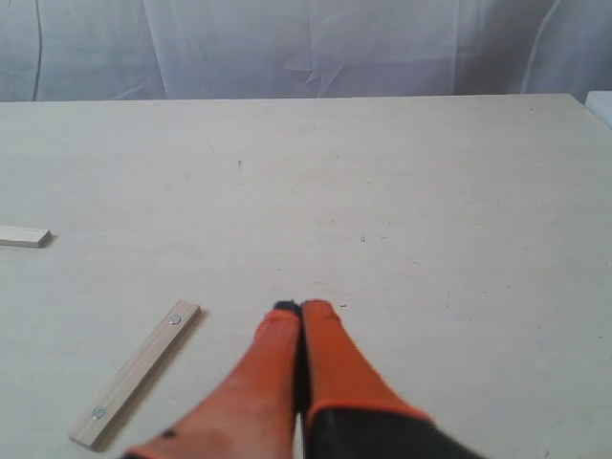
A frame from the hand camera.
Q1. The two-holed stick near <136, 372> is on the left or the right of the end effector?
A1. left

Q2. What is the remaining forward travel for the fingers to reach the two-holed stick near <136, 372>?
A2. around 148 millimeters

